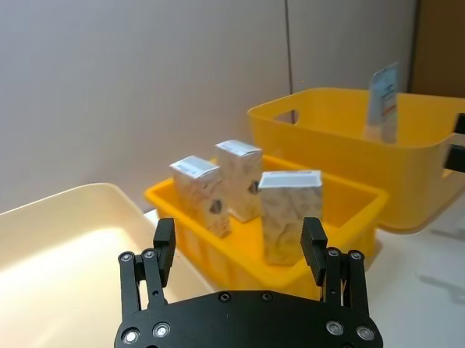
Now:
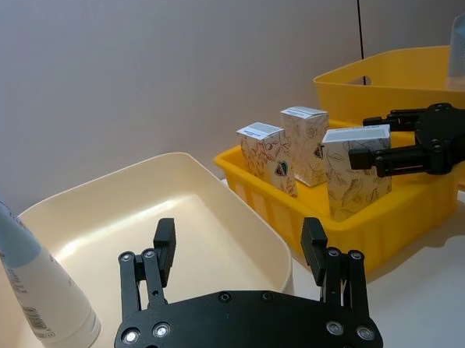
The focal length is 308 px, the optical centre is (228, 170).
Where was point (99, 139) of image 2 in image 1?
[7, 168]
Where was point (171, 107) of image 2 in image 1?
[97, 134]
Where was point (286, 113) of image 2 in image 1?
[221, 147]
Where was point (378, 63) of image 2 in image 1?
[305, 99]
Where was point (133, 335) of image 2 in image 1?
on the gripper
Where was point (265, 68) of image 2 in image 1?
[200, 98]
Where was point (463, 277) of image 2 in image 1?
[383, 319]
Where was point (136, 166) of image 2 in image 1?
[54, 199]
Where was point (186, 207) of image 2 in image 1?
[113, 241]
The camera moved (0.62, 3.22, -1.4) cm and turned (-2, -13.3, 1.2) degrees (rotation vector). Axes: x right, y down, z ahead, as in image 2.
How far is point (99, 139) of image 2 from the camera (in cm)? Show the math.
Same point in image 1: (7, 168)
Lens distortion: small
Without the rotation = (7, 168) rotated by (2, 13.3, -1.2) degrees = (101, 161)
Parallax in y = 161 - 139 = 22 px
Pixels from centre = 161 - 170 = -9 px
Depth = (focal length * move down - pixels from centre * move ahead) / parallax = (308 * 3.22 - (-9) * (-1.4)) / 22 = (991.76 - 12.6) / 22 = 979.16 / 22 = 44.5 cm
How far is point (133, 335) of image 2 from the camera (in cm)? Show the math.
Same point in image 1: it moves with the camera, so can't triangulate
Estimated depth: about 11.6 cm
